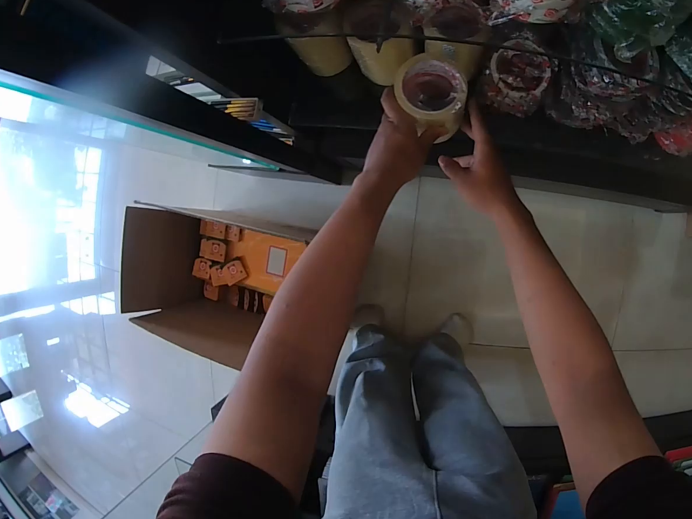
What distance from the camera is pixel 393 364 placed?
1.030 m

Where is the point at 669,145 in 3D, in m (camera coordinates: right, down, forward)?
(0.563, -0.196, 0.417)

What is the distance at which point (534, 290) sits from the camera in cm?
35.6

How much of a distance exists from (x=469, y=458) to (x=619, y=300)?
899mm

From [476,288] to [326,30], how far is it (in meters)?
0.939

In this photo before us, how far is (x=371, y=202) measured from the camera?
411 millimetres

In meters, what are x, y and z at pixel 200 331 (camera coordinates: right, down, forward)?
(-0.407, 0.201, 0.926)

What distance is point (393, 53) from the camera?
463mm

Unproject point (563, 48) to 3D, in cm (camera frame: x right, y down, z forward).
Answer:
(30.2, -30.7, 38.2)

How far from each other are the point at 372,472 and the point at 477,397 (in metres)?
0.351

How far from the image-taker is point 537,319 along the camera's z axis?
35.0 centimetres

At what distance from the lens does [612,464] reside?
211mm

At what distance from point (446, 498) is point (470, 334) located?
0.736 meters

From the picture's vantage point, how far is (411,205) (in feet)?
3.789

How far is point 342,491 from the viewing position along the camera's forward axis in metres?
0.544

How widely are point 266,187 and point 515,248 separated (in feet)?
3.622

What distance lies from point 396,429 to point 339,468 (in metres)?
0.156

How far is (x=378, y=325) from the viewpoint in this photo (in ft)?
3.841
